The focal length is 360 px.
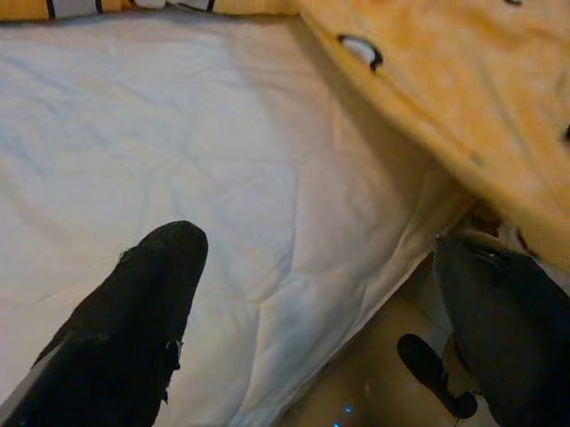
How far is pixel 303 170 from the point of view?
0.30 meters

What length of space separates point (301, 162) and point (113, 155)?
15.6cm

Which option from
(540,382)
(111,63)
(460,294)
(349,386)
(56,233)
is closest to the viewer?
(540,382)

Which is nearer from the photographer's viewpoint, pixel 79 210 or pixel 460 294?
pixel 460 294

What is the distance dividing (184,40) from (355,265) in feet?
0.88

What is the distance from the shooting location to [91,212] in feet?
0.92

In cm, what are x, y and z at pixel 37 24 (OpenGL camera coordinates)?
(-25.6, 19.7, -37.0)

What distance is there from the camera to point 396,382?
0.89 m

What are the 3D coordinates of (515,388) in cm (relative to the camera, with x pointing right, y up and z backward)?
(4.2, -3.2, -6.7)

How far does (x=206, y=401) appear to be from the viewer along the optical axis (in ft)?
0.86

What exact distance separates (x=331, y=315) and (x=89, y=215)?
208 mm

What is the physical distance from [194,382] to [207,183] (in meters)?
0.15

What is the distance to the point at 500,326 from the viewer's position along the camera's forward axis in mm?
72

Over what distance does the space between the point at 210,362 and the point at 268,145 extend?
0.17 meters

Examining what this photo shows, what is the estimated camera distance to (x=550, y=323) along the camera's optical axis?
6.4cm

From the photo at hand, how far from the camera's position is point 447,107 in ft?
0.78

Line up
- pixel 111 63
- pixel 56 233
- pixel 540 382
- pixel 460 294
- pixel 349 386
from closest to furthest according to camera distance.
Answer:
pixel 540 382 < pixel 460 294 < pixel 56 233 < pixel 111 63 < pixel 349 386

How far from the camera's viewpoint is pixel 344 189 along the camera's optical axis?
30.0 centimetres

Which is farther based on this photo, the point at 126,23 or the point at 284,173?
the point at 126,23

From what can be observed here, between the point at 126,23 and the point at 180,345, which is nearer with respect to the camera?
the point at 180,345

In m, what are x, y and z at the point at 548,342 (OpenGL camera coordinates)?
(0.045, -0.022, -0.062)

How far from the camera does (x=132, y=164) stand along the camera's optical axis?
296 millimetres
